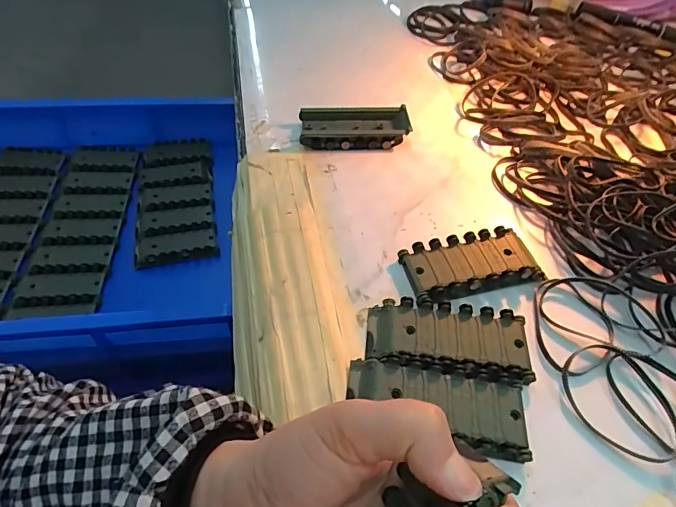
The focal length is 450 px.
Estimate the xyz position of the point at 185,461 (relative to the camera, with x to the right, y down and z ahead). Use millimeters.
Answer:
(-65, 89, 192)

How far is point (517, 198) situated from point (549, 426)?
0.188 m

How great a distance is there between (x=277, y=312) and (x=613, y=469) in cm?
20.6

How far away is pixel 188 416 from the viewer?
0.193m

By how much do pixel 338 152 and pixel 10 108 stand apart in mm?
493

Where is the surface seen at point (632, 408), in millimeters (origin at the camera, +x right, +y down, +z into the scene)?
(171, 90, 261)

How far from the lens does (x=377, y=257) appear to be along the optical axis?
1.075 feet

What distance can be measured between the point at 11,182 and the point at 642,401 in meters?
0.716

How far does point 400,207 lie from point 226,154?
39.2 cm

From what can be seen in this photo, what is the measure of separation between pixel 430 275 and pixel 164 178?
44.8 cm

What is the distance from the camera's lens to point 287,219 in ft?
1.112

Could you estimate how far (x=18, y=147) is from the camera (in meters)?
0.641

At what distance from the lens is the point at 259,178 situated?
382 millimetres

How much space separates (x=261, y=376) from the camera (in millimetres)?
263

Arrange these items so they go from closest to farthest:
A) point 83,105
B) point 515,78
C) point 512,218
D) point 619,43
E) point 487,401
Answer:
point 487,401 < point 512,218 < point 515,78 < point 619,43 < point 83,105

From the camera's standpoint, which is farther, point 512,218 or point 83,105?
point 83,105

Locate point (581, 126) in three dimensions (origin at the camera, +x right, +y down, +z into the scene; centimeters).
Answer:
(23.6, -12.3, 43.5)

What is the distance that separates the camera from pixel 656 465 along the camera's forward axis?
0.240 meters

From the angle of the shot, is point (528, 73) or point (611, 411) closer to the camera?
point (611, 411)

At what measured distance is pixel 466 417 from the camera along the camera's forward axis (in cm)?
23.9

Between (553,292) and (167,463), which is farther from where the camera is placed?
(553,292)

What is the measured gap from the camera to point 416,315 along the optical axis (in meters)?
0.282

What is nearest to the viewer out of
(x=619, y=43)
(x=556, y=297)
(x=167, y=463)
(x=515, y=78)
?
(x=167, y=463)
